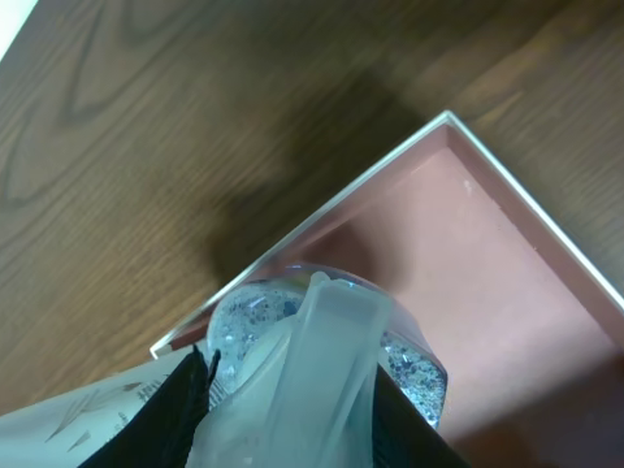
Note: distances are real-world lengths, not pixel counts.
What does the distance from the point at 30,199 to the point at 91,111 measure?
10.5cm

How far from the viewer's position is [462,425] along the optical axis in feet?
0.859

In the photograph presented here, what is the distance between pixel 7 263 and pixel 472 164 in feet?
1.342

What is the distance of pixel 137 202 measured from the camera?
331 millimetres

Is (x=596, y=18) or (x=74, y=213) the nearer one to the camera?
(x=596, y=18)

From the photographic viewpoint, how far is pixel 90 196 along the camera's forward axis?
0.345 metres

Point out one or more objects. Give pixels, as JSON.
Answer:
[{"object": "clear bottle", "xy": [258, 313]}]

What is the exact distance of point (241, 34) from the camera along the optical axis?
0.299 m

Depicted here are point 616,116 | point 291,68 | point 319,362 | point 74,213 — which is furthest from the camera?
point 74,213

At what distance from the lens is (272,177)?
0.296 metres

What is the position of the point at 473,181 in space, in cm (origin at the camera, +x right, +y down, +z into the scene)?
(9.5, -3.1, 25.6)

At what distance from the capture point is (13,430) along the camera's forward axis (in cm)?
11.0

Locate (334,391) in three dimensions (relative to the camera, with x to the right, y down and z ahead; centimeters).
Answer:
(0.4, 3.0, 7.9)

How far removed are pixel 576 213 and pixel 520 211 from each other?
0.028 metres

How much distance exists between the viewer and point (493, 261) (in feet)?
0.833

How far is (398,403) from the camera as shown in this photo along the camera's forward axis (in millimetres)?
71
